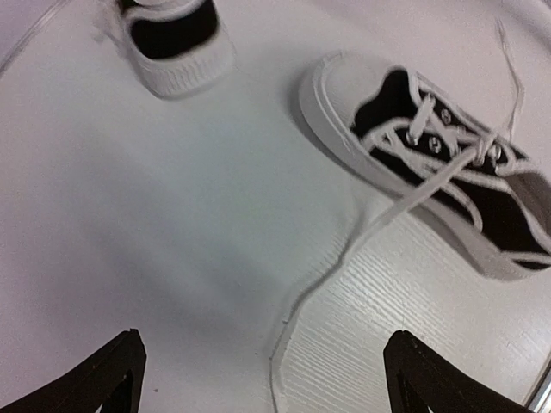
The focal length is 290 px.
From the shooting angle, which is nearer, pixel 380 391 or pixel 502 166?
pixel 502 166

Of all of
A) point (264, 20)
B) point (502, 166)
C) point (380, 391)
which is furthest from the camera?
point (264, 20)

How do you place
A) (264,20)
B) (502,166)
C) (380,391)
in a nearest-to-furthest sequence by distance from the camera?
(502,166), (380,391), (264,20)

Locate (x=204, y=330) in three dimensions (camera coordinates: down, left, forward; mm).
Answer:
(92, 45, 192)

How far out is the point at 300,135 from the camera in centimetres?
21.7

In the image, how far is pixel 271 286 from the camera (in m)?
0.198

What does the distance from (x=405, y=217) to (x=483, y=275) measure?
0.096 m

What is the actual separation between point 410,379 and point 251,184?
0.162 m

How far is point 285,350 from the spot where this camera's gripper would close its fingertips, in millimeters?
112

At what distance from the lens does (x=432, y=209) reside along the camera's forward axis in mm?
189

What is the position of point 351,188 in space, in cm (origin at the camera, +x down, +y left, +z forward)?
(-1.0, -6.2, 21.1)

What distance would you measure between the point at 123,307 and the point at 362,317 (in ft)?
0.584

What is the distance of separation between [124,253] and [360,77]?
21.2 cm

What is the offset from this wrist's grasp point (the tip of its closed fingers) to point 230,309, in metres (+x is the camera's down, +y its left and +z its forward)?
(0.024, 0.027, 0.101)

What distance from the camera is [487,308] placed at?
195 millimetres

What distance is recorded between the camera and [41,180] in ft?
0.684

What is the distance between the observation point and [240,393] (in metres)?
0.184

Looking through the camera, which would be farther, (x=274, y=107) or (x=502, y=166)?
(x=274, y=107)

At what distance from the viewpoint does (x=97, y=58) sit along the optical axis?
9.00 inches

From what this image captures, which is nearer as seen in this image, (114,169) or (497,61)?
(114,169)

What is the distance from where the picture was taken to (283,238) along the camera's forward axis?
0.204 meters

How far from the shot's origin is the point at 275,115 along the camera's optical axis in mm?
219

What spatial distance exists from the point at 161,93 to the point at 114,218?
10.4 cm

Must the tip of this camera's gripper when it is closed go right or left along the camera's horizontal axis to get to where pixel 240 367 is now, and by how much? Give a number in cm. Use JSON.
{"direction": "left", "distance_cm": 2.0}

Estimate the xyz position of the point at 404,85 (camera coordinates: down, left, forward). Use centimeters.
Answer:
(-8.2, -9.6, 18.2)

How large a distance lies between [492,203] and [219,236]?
18.3cm

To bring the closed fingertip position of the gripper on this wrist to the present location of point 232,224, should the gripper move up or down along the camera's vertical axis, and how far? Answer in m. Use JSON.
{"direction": "up", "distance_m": 0.035}
